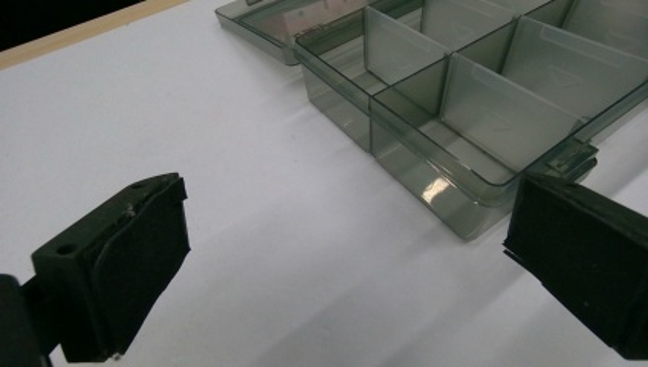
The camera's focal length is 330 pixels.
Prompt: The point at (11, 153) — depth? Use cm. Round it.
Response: Roughly 21 cm.

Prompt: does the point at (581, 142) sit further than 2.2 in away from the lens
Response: Yes.

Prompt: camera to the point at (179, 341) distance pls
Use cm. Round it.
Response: Roughly 13 cm.

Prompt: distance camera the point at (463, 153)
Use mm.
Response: Roughly 170 mm.

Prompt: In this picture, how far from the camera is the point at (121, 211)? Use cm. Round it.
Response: Roughly 7 cm.

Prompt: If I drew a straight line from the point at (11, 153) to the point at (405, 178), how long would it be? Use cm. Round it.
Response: Roughly 24 cm.

